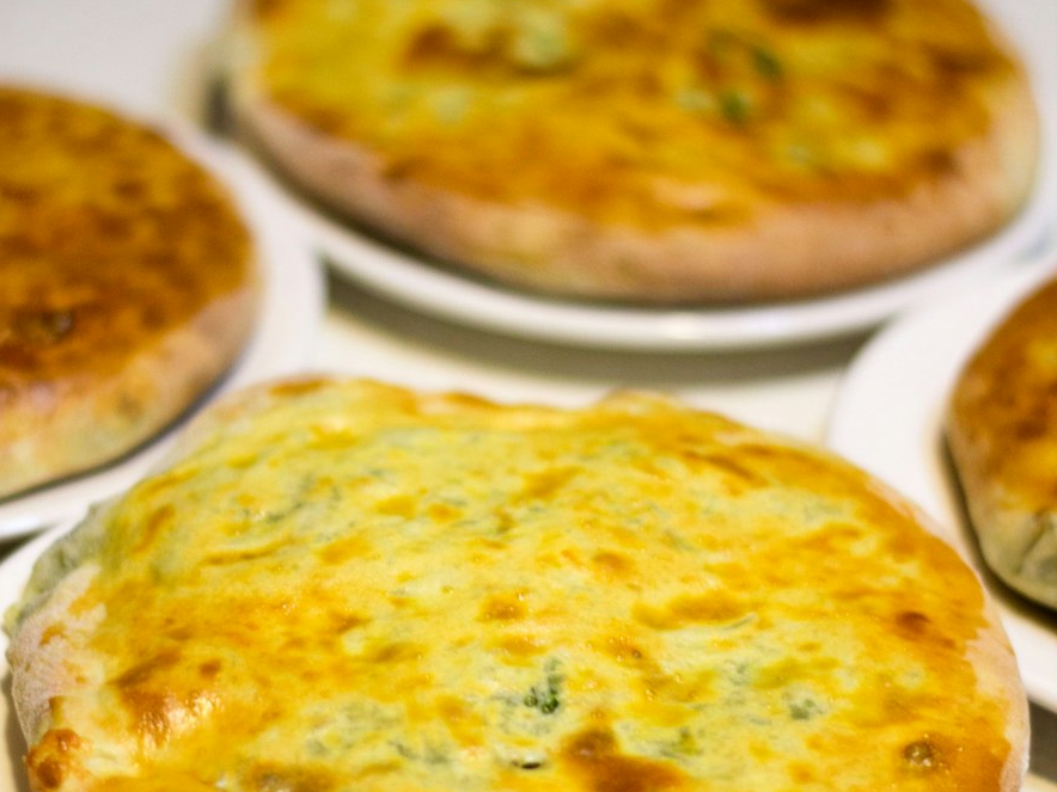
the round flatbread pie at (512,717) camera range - 63 cm.
